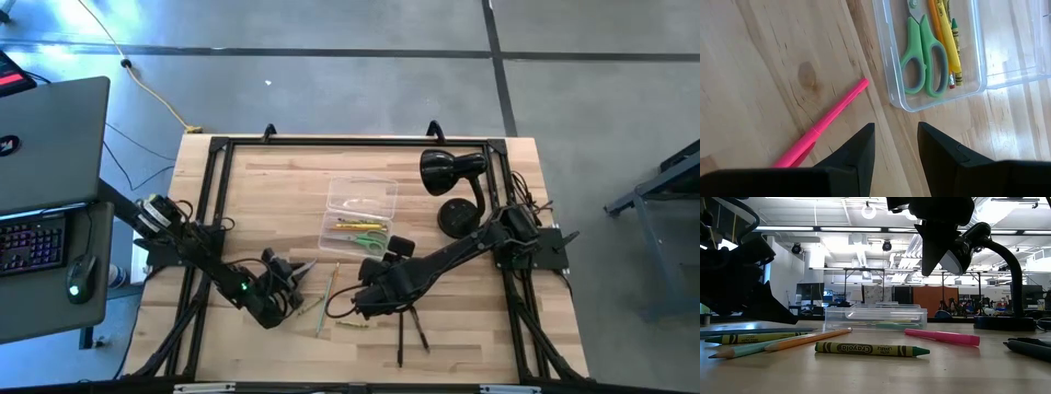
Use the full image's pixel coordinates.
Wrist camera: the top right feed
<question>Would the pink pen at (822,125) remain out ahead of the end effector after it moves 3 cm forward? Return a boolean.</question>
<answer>true</answer>
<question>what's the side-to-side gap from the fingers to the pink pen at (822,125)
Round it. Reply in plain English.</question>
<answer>The left/right displacement of the pink pen at (822,125) relative to the tool tip is 7 cm left.</answer>
